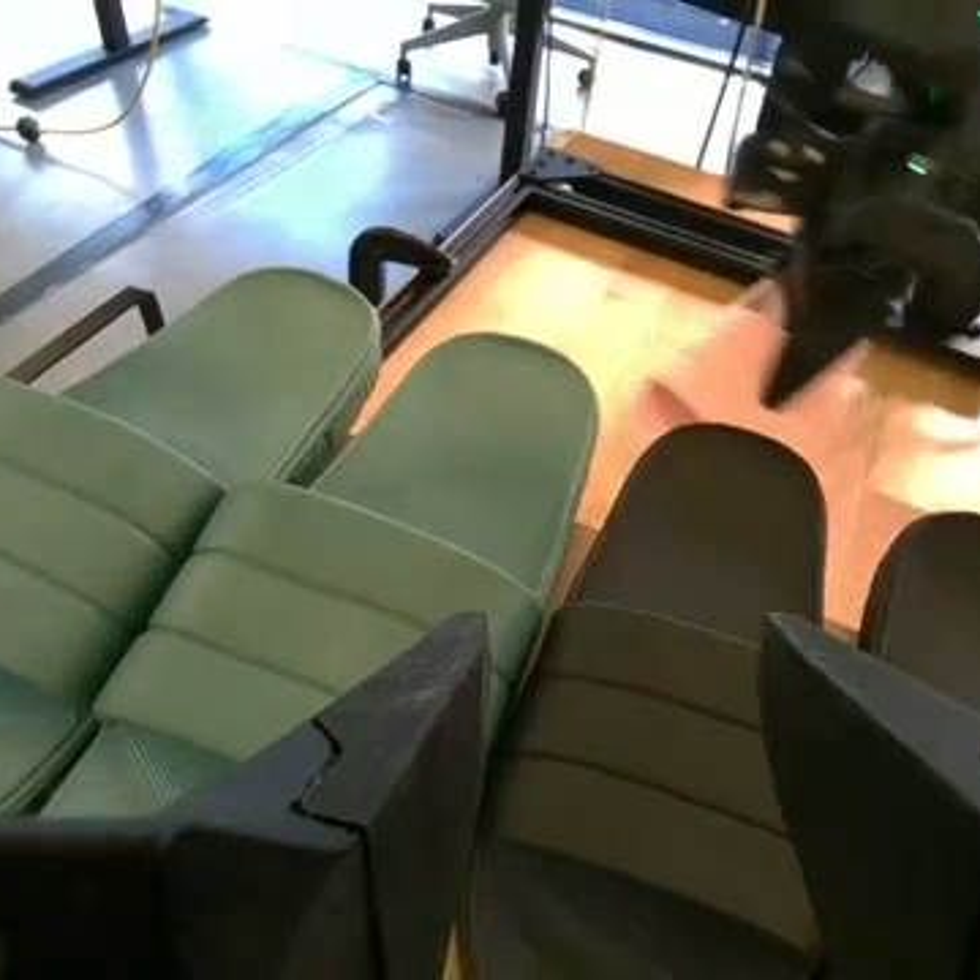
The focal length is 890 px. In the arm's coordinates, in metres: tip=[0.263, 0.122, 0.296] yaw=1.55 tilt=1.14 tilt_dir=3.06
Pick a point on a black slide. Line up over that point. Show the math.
Black slide: pixel (635, 880)
Spot straight below the gripper: (526, 966)
Gap right in the image: about 0.022 m
Gap up in the image: about 0.013 m
Image right, in the arm's axes = (cos(yaw), sin(yaw)) = (cos(1.55), sin(1.55)) = (0.021, 1.000)
Image up, in the arm's axes = (-sin(yaw), cos(yaw)) = (-1.000, 0.021)
Move = gap right * image right + gap up * image up = 0.022 * (0.021, 1.000) + 0.013 * (-1.000, 0.021) = (-0.013, 0.022) m
Goal = tip + move = (0.263, 0.122) + (-0.013, 0.022) = (0.250, 0.144) m
Length of the move = sqrt((-0.013)^2 + 0.022^2) = 0.026 m
Lined up before moving (within 0.02 m)? 0.026 >= 0.02, so no
